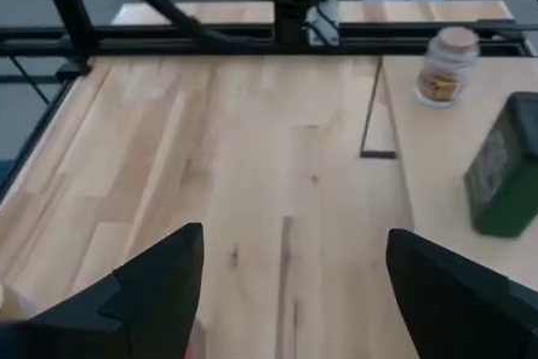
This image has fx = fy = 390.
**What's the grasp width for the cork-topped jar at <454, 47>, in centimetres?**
roughly 3.7 centimetres

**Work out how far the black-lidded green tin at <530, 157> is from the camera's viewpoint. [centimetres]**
roughly 21.3 centimetres

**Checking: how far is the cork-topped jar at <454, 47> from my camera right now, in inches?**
roughly 12.6 inches

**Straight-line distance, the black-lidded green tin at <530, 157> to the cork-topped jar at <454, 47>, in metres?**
roughly 0.143 metres

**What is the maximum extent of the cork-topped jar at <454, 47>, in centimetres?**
roughly 6.7 centimetres

